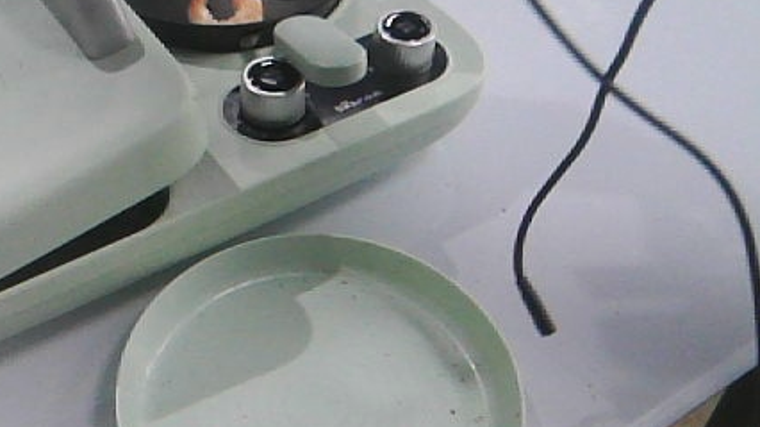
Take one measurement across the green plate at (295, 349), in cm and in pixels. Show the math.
Real span ≈ 18.5 cm
Edges: (133, 333), (522, 424)
Apparent span = √((522 − 133)² + (424 − 333)²) = 400 px
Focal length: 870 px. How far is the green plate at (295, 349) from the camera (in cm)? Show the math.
Depth = focal length × real span / apparent span = 870 × 18.5 / 400 = 40.2 cm
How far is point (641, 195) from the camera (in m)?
0.508
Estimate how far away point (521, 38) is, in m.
0.592
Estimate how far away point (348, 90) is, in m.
0.460
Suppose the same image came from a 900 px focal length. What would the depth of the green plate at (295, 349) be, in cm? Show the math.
Depth = focal length × real span / apparent span = 900 × 18.5 / 400 = 41.6 cm
